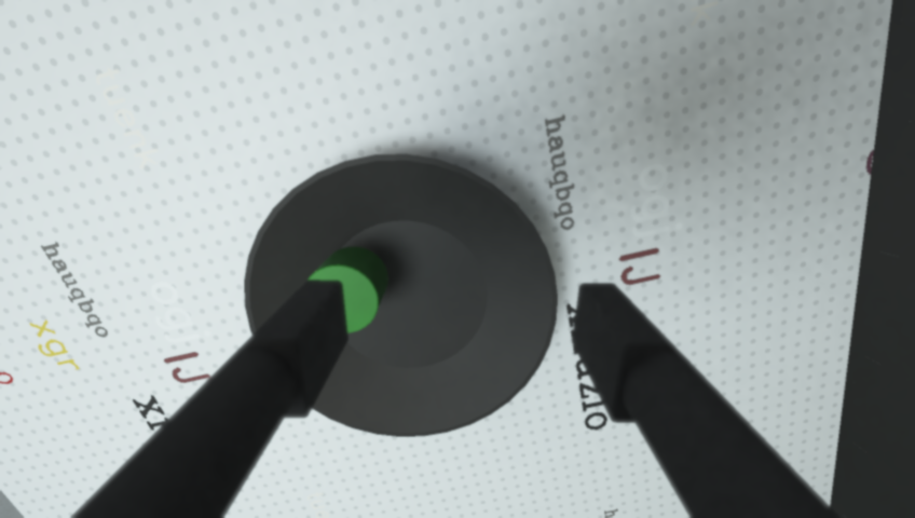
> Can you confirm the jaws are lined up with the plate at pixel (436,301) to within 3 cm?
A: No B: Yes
A
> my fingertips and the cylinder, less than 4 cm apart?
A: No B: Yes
A
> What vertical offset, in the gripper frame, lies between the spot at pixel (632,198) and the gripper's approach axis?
up: 1.0 cm
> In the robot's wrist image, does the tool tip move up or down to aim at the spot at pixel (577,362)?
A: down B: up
A
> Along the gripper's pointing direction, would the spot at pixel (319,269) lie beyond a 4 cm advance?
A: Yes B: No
A
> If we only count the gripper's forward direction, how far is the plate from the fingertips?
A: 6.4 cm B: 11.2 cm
B
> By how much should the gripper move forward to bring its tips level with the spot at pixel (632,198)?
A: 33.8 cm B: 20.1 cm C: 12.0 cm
C
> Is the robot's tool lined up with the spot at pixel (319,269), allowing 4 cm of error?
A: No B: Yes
A
